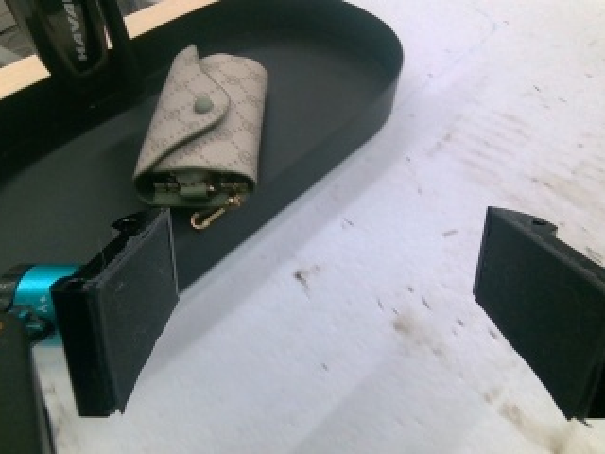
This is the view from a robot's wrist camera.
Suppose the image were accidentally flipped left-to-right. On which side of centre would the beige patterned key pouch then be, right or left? Right.
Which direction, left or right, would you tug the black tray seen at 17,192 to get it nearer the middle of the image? Right.
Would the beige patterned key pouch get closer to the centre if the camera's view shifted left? Yes.
